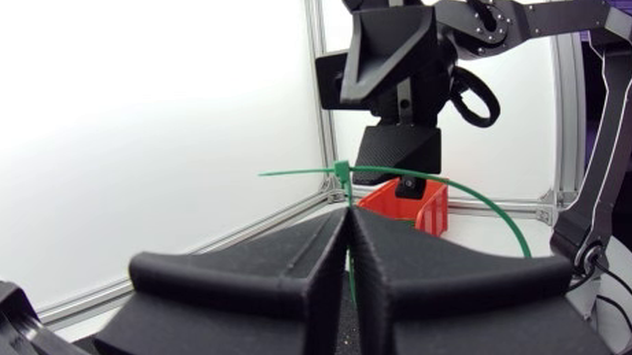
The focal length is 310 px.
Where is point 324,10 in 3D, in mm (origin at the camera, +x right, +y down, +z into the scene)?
(18, -540, 906)

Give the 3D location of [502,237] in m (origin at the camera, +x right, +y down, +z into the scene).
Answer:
(0.415, 0.153, 0.608)

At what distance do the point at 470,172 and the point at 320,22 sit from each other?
659 millimetres

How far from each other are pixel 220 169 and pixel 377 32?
665mm

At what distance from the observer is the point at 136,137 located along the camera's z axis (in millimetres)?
589

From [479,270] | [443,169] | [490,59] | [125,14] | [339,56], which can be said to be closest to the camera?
[479,270]

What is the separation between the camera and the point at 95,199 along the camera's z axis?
52.6 cm

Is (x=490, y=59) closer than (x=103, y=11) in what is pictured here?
No

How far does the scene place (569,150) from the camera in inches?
21.16

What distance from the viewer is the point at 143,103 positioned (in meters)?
0.590

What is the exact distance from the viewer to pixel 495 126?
0.682 meters

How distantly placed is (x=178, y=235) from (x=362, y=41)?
0.667 meters

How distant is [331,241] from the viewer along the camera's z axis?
7.1cm

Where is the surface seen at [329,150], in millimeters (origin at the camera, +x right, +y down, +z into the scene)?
(45, -90, 1025)

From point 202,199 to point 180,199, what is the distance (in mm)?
61

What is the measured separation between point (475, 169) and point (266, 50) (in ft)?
2.197

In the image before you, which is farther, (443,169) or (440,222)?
(443,169)

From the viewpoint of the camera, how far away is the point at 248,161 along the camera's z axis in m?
0.830

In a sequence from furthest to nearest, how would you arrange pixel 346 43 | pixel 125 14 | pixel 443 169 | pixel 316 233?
1. pixel 346 43
2. pixel 443 169
3. pixel 125 14
4. pixel 316 233

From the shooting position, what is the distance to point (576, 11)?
0.196 meters

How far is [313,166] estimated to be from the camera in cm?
102.2

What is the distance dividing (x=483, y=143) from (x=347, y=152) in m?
0.441
